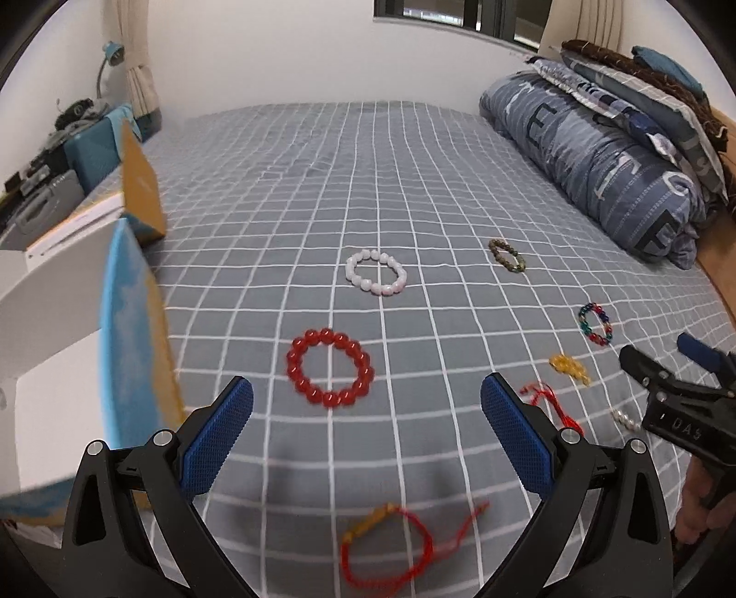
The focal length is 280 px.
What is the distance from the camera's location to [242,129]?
76.0cm

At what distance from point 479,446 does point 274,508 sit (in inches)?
6.34

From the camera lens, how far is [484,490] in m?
0.165

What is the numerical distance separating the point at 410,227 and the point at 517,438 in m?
0.361

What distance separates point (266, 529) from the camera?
0.453ft

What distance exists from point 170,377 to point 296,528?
164mm

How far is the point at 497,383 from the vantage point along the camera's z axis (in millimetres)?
98

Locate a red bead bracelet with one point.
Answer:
[329, 368]

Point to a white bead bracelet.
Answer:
[376, 272]

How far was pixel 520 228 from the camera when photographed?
1.412 feet

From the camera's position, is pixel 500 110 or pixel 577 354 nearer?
pixel 577 354

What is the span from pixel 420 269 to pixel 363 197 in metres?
0.212

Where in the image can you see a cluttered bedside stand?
[51,157]

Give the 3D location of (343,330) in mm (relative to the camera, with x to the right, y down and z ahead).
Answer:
(-21, 26, 262)

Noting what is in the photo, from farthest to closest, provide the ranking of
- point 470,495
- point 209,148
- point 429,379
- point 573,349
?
point 209,148 > point 573,349 > point 429,379 > point 470,495

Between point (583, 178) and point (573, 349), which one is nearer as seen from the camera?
point (573, 349)

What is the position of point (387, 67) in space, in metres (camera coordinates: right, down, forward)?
(0.080, -0.895, 0.801)

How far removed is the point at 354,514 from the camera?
15.3 centimetres

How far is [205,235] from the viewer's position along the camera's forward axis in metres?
0.371

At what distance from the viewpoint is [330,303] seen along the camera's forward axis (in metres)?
0.285

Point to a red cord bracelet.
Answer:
[391, 557]
